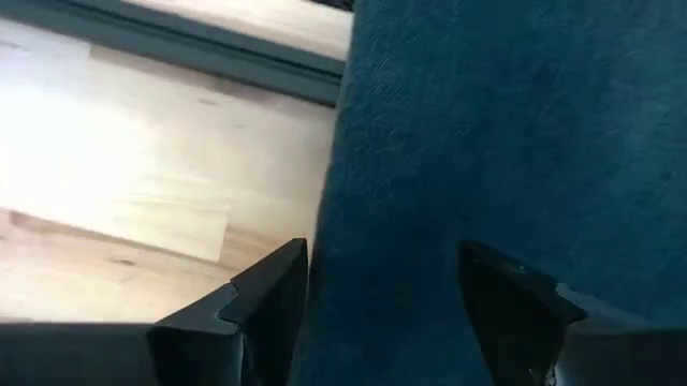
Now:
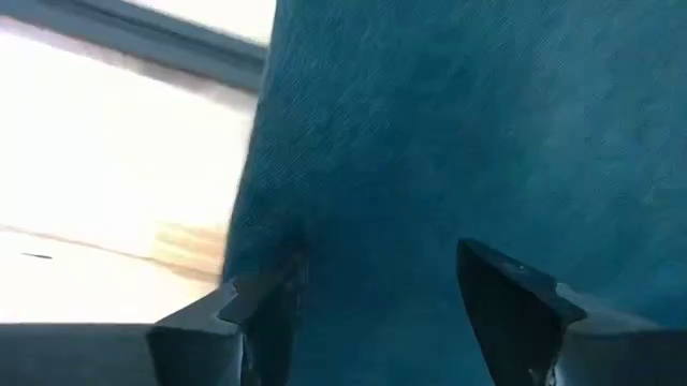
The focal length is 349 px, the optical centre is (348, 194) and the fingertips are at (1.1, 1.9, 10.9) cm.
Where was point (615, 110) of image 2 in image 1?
out of view
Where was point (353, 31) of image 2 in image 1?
[432, 37]
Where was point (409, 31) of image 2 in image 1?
[486, 34]
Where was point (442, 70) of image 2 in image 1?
[522, 71]
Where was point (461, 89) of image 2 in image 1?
[541, 90]
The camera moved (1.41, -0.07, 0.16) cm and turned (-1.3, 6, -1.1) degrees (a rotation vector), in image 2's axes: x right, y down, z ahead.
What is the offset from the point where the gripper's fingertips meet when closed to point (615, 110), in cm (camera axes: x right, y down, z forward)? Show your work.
Same point in image 1: out of view, so can't triangulate
Depth ~ 12.7 cm
Right of the camera ~ 9.9 cm
Down from the camera ~ -3.1 cm
From the fingertips = (right, down, depth) - fingertips = (9.9, -3.1, 12.7) - (1.1, 1.9, 10.9) = (8.8, -5.0, 1.8) cm
Between the fingers? no
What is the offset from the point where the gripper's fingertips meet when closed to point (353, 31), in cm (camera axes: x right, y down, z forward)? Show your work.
Same point in image 1: (432, 37)
Lens distortion: small
Corrected for the turn = (432, 37) rotated by (1.3, -6, 1.1) degrees = (398, 32)
Parallax in x = 398 - 353 = 45 px
Pixels from centre = 398 - 348 = 50 px
Depth = (focal length * move right - pixels from centre * move ahead) / parallax = (349 * 1.41 - 50 * 0.16) / 45 = (492.09 - 8) / 45 = 484.09 / 45 = 10.8 cm
Right of the camera = (x - centre x) * depth / focal length = (353 - 348) * 10.8 / 349 = 0.2 cm
Down from the camera = (y - centre y) * depth / focal length = (31 - 194) * 10.8 / 349 = -5.0 cm
From the fingertips = (right, down, depth) - fingertips = (0.2, -5.0, 10.8) - (1.1, 1.9, 10.9) = (-0.9, -6.9, -0.1) cm
Between the fingers? no
